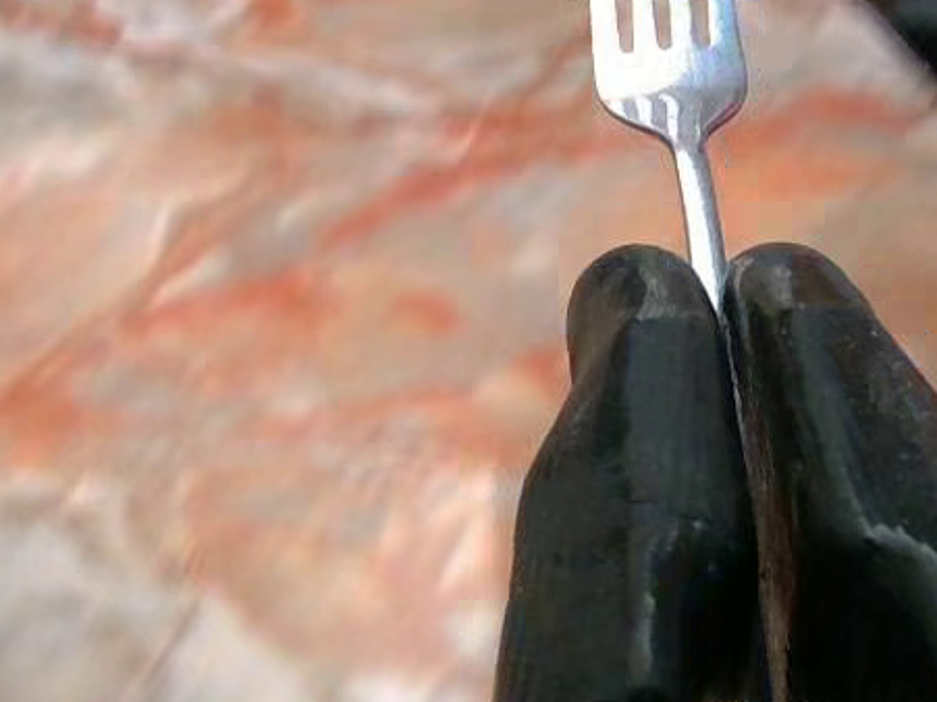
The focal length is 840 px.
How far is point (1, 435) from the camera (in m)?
0.226
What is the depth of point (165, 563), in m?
0.202
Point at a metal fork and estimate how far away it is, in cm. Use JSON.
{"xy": [678, 92], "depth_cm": 12.2}
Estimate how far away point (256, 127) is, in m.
0.355
